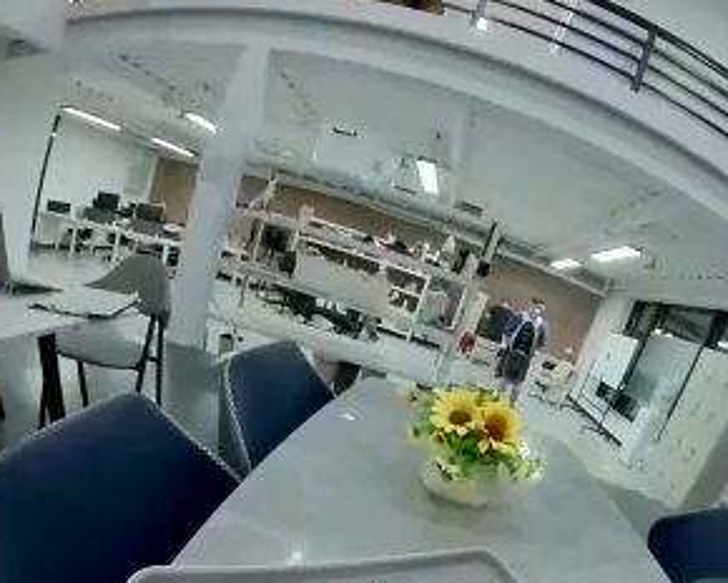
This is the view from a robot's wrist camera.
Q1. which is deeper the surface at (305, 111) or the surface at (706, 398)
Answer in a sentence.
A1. For the surface at (305, 111) versus the surface at (706, 398), the deeper object is the surface at (305, 111).

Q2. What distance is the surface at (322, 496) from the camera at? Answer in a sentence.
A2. The range from the camera to the surface at (322, 496) is 0.45 metres.

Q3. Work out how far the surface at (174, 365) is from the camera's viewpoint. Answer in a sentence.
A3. Judging by eye, the surface at (174, 365) is 2.71 metres from the camera.

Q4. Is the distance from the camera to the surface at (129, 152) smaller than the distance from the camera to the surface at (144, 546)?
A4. No

